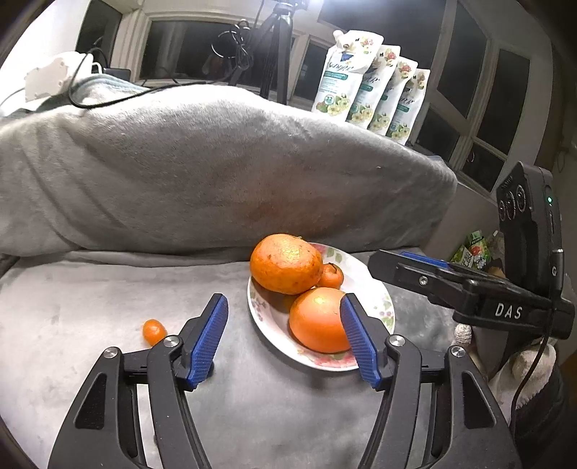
(1) If you traced a finger across the picture starting from its right side, would it hit the cherry tomato near 153,331 after the large orange near 285,264?
Solution: yes
(2) Scanning the image like a line of Arabic text, which would you come to first, the large orange near 285,264 or the cherry tomato near 153,331?
Solution: the large orange
(3) If the camera focused exactly on the cherry tomato near 153,331, would the small orange fruit near 333,277 be blurred because it lies behind the focus or in front of the focus?
Solution: behind the focus
